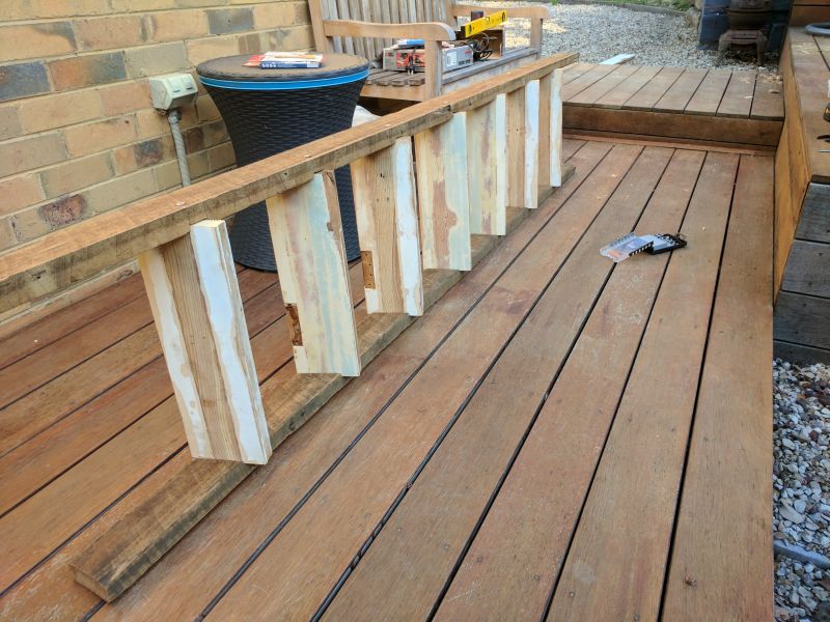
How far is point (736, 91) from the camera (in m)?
3.861
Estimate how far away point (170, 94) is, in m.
2.322
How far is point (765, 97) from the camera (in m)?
3.777
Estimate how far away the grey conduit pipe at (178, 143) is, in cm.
243.8
